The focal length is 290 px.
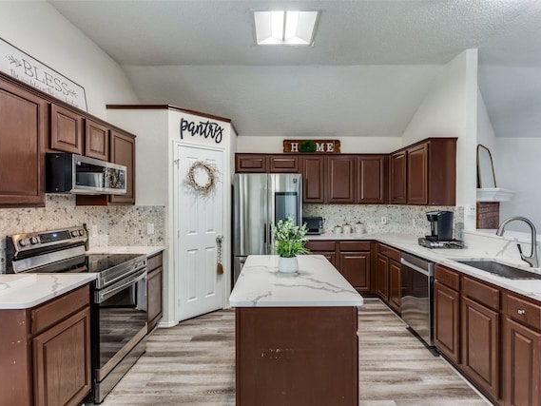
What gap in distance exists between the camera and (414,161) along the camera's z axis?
3869 mm

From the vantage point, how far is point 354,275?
4387 mm

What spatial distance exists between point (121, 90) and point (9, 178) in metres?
2.41

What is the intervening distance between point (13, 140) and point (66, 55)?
4.86 ft

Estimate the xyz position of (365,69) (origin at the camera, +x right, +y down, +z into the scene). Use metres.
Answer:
(1.28, -1.79, 3.93)

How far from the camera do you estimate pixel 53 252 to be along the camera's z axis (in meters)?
2.53

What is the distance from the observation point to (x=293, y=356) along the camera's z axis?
1.69 metres

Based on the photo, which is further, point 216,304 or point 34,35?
point 216,304

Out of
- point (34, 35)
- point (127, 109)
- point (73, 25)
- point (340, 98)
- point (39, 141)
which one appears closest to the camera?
point (39, 141)

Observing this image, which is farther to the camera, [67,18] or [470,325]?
[67,18]

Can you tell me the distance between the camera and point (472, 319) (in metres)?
2.26

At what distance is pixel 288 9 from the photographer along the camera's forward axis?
8.97 ft

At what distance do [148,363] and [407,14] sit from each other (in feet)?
13.4

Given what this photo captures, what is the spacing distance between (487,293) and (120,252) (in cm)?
328

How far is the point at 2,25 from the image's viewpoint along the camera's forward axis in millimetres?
2207

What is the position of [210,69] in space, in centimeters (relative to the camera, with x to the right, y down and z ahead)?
(-80, -179, 395)

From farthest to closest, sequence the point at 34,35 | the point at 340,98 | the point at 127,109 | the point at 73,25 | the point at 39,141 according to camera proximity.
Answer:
the point at 340,98 > the point at 127,109 > the point at 73,25 > the point at 34,35 > the point at 39,141

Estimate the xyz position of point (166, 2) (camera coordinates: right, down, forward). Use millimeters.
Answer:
(-936, -1816, 2670)

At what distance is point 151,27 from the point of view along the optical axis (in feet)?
9.95

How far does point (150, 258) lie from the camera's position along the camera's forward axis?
3189mm

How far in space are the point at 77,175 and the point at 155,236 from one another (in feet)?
4.60

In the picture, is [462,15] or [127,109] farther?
[127,109]

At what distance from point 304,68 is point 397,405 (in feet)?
12.4
